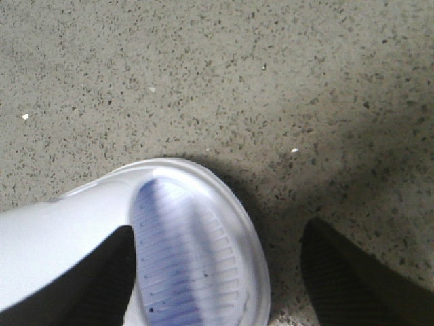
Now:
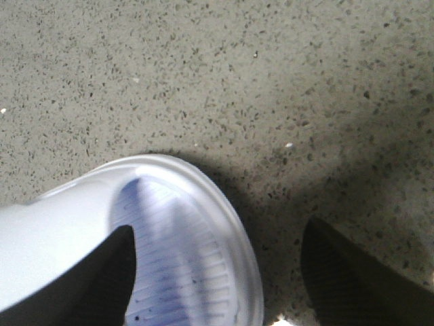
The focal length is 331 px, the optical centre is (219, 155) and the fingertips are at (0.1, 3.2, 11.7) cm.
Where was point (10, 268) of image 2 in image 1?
[38, 259]
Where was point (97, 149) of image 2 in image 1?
[115, 153]
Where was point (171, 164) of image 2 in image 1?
[186, 166]
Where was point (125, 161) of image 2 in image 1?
[142, 164]
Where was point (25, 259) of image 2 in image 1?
[53, 251]
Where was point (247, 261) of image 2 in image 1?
[255, 256]
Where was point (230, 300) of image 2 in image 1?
[239, 291]
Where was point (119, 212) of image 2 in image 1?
[137, 211]
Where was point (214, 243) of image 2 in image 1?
[225, 239]
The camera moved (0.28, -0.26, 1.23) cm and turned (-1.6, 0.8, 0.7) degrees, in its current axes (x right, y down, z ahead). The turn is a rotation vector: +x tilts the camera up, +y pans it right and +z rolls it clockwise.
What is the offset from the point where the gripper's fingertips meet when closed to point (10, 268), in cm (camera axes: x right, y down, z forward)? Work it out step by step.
In image 1: (38, 259)
Lens distortion: small
With the camera's turn undone = (38, 259) rotated by (1.6, -0.8, -0.7) degrees = (35, 252)
Parallax in x = 35 - 10 = 25 px
Pixels from centre = 35 - 219 = -184 px
Depth = (focal length * move right - pixels from centre * move ahead) / parallax = (331 * 0.28 - (-184) * 1.23) / 25 = (92.68 - (-226.32)) / 25 = 319 / 25 = 12.8 cm
Right of the camera = (x - centre x) * depth / focal length = (10 - 219) * 12.8 / 331 = -8.1 cm
Down from the camera = (y - centre y) * depth / focal length = (268 - 155) * 12.8 / 331 = 4.4 cm
From the fingertips = (right, down, depth) - fingertips = (-8.1, 4.4, 12.8) - (0.1, 3.2, 11.7) = (-8.2, 1.2, 1.1) cm
Between the fingers? no
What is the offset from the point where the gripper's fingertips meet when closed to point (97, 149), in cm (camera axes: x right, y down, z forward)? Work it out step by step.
In image 1: (115, 153)
Lens distortion: small, but the point shifts too little to triangulate reliably
Depth ~ 19.3 cm
Right of the camera = (x - centre x) * depth / focal length = (97 - 219) * 19.3 / 331 = -7.1 cm
Down from the camera = (y - centre y) * depth / focal length = (149 - 155) * 19.3 / 331 = -0.3 cm
From the fingertips = (right, down, depth) - fingertips = (-7.1, -0.3, 19.3) - (0.1, 3.2, 11.7) = (-7.2, -3.5, 7.6) cm
Between the fingers? no
